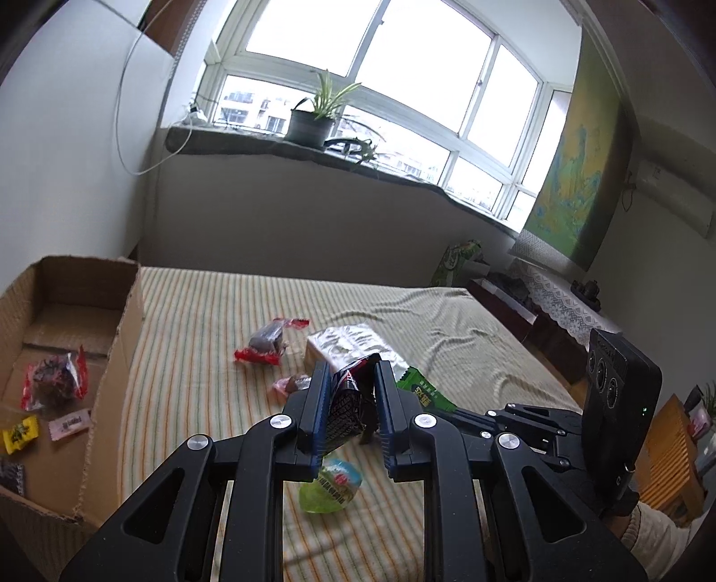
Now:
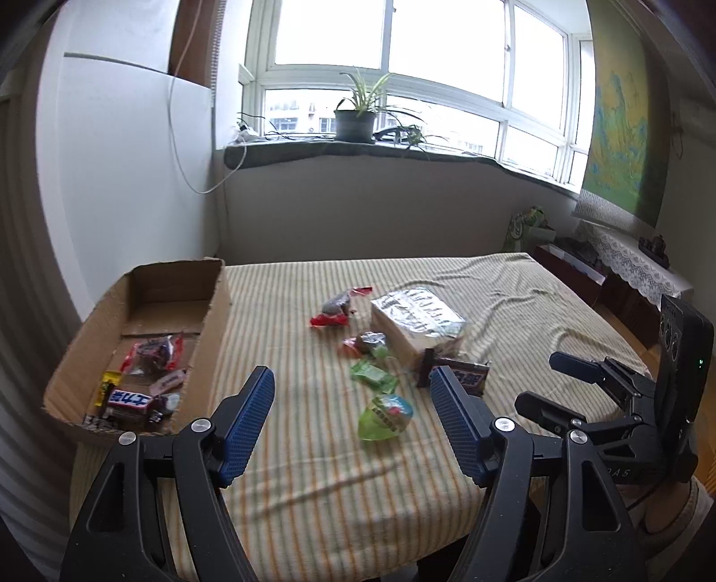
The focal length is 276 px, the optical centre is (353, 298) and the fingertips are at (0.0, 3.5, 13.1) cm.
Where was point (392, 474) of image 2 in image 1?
[342, 547]
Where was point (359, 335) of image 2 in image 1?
[293, 380]
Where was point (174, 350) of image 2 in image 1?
[79, 375]
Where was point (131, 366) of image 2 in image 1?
[31, 400]
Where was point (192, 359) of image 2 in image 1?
[98, 396]
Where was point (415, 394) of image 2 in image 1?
[358, 453]
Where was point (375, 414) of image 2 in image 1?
[318, 483]
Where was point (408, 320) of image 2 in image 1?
[349, 364]
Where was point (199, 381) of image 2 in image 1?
[106, 428]
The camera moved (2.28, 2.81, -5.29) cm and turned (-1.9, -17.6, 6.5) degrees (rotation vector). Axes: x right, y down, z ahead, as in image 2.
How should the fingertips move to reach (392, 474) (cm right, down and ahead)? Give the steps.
Match in image 1: (342, 547)
Lens distortion: large, but it mostly cancels out here
Without the rotation = (342, 547) rotated by (1.9, 17.6, -6.5) degrees = (457, 538)
Disparity in x = 457 - 392 = 65 px
Pixels from centre = 457 - 353 = 104 px
Depth = (focal length × move right - pixels from centre × move ahead) / disparity = (276 × 2.28 - 104 × (-5.29)) / 65 = (629.28 - (-550.16)) / 65 = 1179.44 / 65 = 18.1 cm
Right of the camera ≈ 3.1 cm
Down from the camera ≈ 13.6 cm
From the fingertips = (right, down, depth) - fingertips = (3.1, 13.6, 18.1) - (0.0, 3.5, 13.1) = (3.1, 10.1, 5.0) cm
Between the fingers? no
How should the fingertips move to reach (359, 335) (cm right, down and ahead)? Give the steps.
Match in image 1: (293, 380)
Lens distortion: too large to triangulate
Estimated depth ≈ 30.3 cm
Right of the camera = (x - centre x) × depth / focal length = (359 - 353) × 30.3 / 276 = 0.7 cm
Down from the camera = (y - centre y) × depth / focal length = (335 - 298) × 30.3 / 276 = 4.1 cm
From the fingertips = (right, down, depth) - fingertips = (0.7, 4.1, 30.3) - (0.0, 3.5, 13.1) = (0.7, 0.6, 17.2) cm
Between the fingers? no
